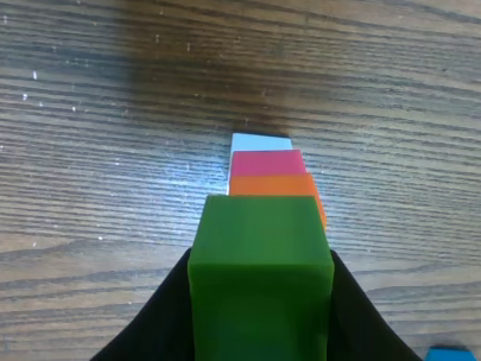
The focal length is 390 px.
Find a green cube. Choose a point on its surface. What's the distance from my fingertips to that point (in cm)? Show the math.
Where the fingertips would meet: pixel (262, 266), depth ≈ 9.8 cm
Green cube: pixel (260, 254), depth ≈ 7.5 cm
Forward = object depth − fingertip depth = 7.5 − 9.8 = -2.3 cm
Right of the fingertips ≈ 0.0 cm
Down from the fingertips ≈ -0.9 cm
Straight-line distance = √(forward² + right² + down²) = √((-2.3)² + 0.0² + (-0.9)²) = 2.5 cm
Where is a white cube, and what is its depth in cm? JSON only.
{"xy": [260, 141], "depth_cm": 17.0}
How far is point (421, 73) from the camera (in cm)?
16.4
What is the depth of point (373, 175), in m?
0.180
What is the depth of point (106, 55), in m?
0.158
